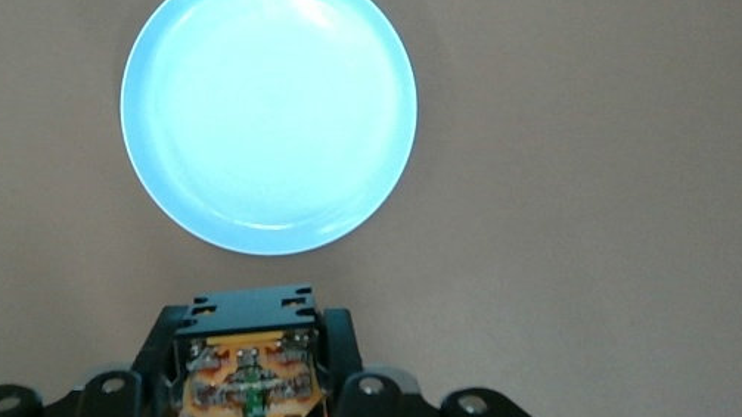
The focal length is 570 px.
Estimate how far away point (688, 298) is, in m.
0.398
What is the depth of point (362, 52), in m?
0.369
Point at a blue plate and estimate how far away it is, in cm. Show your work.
Location: (267, 105)
Edge pixels: (120, 106), (416, 106)
Apparent size = 416 − 120 = 296 px
Real size ≈ 18.8 cm
Depth = focal length × real size / apparent size = 570 × 18.8 / 296 = 36.2 cm
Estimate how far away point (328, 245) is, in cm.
39.1
